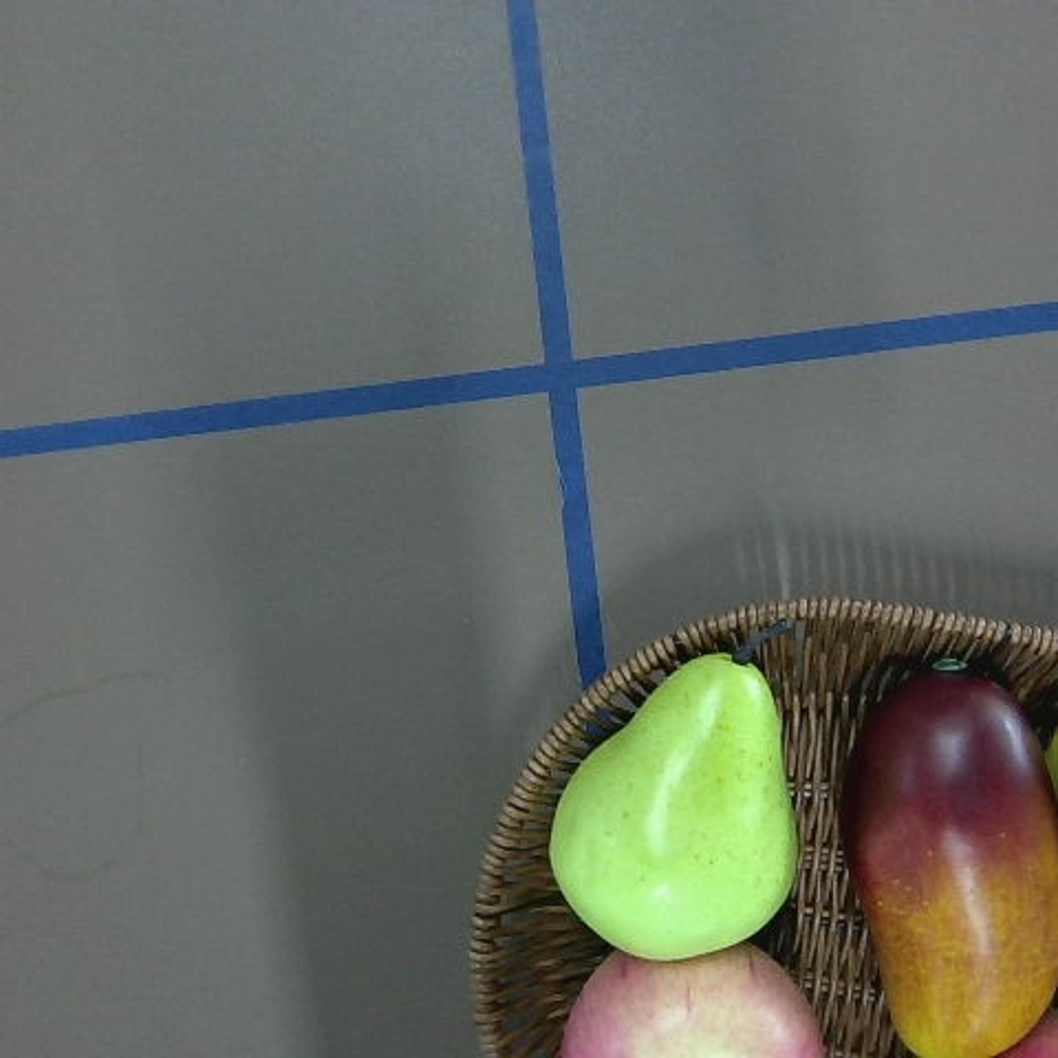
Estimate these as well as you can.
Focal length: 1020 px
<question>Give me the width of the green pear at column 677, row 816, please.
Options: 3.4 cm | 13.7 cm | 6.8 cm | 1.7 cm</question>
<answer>6.8 cm</answer>
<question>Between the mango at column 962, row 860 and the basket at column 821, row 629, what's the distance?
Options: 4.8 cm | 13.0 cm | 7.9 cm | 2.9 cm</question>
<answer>7.9 cm</answer>
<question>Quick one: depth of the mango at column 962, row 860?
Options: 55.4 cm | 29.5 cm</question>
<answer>29.5 cm</answer>
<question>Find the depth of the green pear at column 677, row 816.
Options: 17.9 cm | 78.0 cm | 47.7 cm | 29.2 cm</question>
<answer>29.2 cm</answer>
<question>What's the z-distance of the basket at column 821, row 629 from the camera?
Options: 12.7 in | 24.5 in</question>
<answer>12.7 in</answer>
